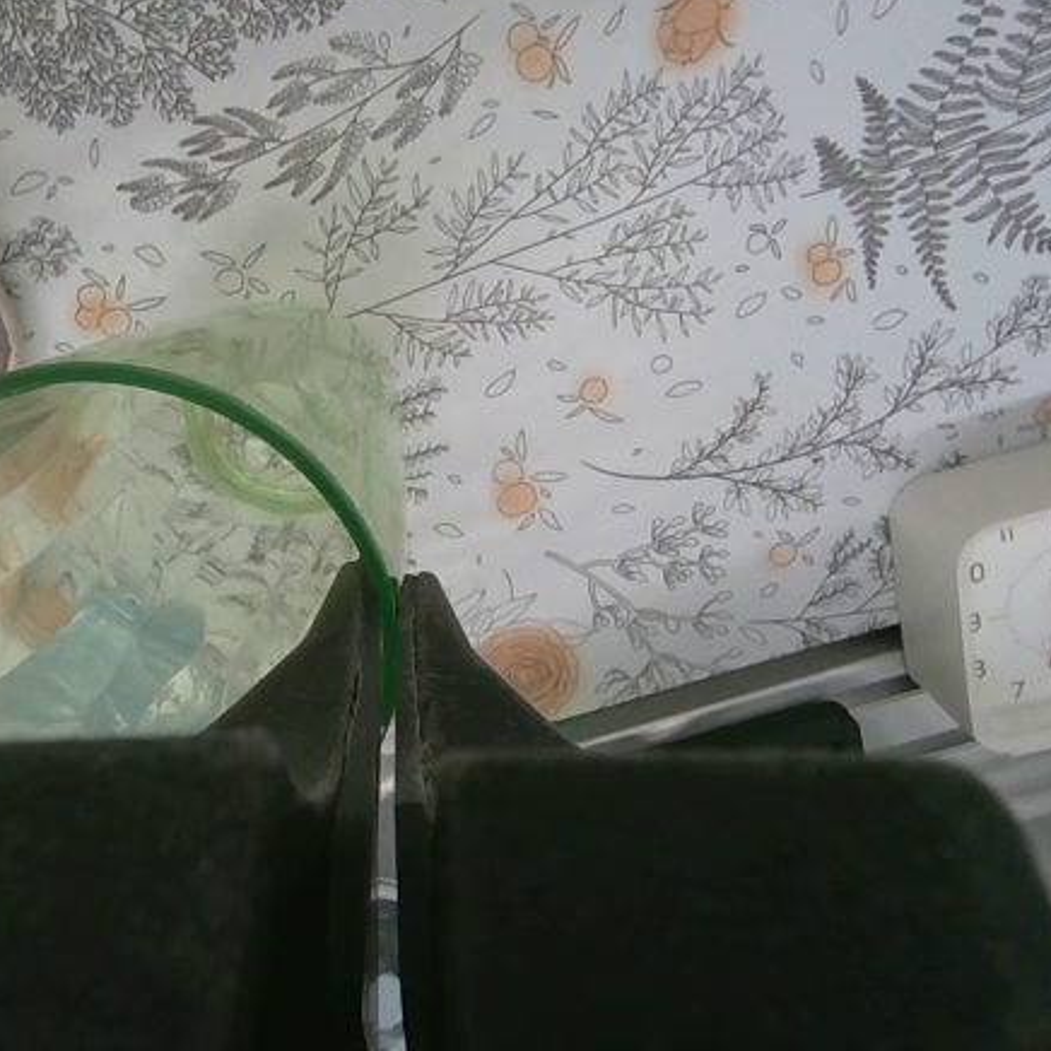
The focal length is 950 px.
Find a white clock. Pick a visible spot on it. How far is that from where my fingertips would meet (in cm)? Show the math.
Where the fingertips would meet: at (396, 590), depth ≈ 14.9 cm
White clock: at (1032, 550), depth ≈ 29.0 cm
Ahead = object depth − fingertip depth = 29.0 − 14.9 = 14.1 cm
Right of the fingertips ≈ 19.5 cm
Down from the fingertips ≈ 0.6 cm
Total distance = √(ahead² + right² + down²) = √(14.1² + 19.5² + 0.6²) = 24.1 cm
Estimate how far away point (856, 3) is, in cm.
26.4
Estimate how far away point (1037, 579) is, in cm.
29.4
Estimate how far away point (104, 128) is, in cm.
26.6
